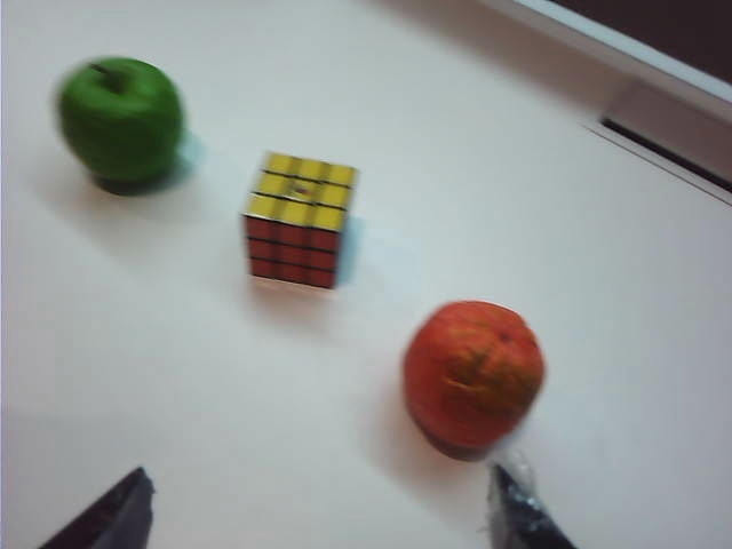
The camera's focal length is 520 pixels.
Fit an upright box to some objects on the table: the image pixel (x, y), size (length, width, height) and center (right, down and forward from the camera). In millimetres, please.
- rubik's cube: [295, 214], [65, 60, 61], [-42, -30, 350] mm

